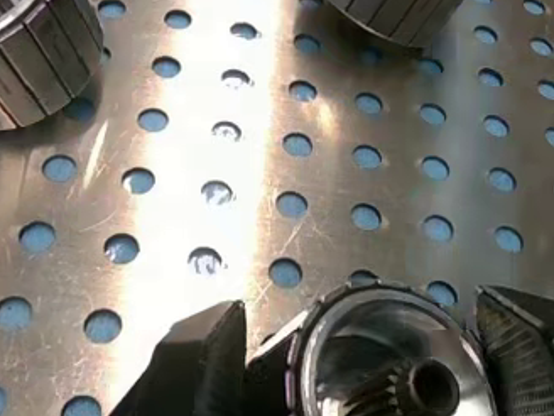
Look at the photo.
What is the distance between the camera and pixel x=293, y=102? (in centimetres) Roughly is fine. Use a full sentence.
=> The estimated depth of pixel x=293, y=102 from the camera is 15cm.
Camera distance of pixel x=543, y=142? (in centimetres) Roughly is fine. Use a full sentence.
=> Pixel x=543, y=142 lies at roughly 16cm from the camera.
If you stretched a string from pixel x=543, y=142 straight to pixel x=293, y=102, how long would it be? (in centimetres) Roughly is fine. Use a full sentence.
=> The 3D distance between pixel x=543, y=142 and pixel x=293, y=102 comes to 6cm.
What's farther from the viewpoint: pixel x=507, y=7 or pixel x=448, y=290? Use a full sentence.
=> When pixel x=507, y=7 and pixel x=448, y=290 are compared by camera distance, the farther is pixel x=507, y=7.
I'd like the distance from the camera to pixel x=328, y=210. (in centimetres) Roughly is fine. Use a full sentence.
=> From the lens, pixel x=328, y=210 is about 14cm away.
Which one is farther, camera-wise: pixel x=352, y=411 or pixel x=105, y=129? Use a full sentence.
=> Comparing pixel x=105, y=129 and pixel x=352, y=411, the more distant object is pixel x=105, y=129.
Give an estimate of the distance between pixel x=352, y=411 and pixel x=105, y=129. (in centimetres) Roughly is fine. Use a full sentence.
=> The Euclidean distance from pixel x=352, y=411 to pixel x=105, y=129 measures 8cm.
